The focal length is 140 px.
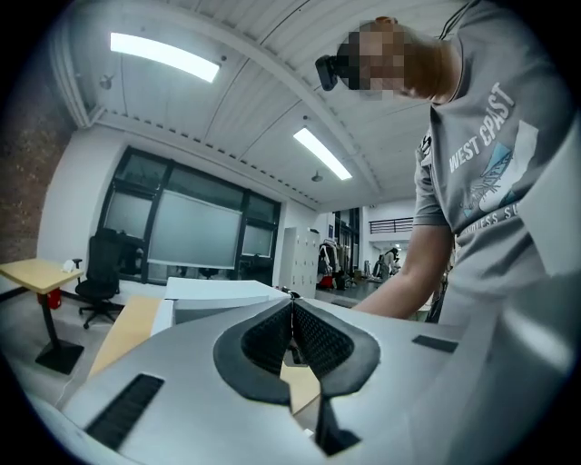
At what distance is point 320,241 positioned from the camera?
430.5 cm

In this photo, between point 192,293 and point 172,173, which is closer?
point 192,293

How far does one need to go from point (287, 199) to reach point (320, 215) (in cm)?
147.2

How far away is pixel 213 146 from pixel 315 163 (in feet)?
6.28

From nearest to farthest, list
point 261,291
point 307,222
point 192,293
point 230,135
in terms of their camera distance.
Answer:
point 192,293 → point 261,291 → point 230,135 → point 307,222

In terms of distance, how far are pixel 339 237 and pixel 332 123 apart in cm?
417.2

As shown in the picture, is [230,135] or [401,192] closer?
[230,135]

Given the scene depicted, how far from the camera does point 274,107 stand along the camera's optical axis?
1.36 metres

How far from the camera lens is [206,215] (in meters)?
2.46

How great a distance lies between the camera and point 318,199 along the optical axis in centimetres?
397.8

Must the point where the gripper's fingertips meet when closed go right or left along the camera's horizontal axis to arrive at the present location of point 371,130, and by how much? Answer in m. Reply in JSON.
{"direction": "right", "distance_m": 1.093}

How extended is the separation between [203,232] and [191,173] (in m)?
1.24

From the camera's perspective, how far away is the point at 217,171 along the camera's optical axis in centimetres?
238.3

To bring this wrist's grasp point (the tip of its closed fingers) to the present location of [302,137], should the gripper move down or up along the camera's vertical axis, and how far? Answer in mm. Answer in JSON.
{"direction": "up", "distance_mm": 1165}

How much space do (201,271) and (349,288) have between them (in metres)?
4.23

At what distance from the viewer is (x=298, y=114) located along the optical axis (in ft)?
4.76

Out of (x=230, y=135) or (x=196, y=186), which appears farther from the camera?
(x=196, y=186)

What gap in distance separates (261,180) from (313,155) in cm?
126.7

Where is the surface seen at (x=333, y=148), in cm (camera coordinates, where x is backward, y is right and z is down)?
(-197.0, 67.5, -134.6)

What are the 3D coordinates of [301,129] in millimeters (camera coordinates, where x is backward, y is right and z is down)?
(-1318, 110, -1140)

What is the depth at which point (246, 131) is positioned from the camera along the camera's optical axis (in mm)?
1757

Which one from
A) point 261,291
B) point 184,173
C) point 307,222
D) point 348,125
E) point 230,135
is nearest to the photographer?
point 261,291

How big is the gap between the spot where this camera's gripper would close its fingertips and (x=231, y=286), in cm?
54.8

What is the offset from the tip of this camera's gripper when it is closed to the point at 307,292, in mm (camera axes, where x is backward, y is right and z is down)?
(-3006, 361, 1433)

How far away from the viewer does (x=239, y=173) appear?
2529 mm

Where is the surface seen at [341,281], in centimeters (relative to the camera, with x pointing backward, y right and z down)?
(-406.2, 158.5, 161.6)

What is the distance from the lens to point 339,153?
206.5 centimetres
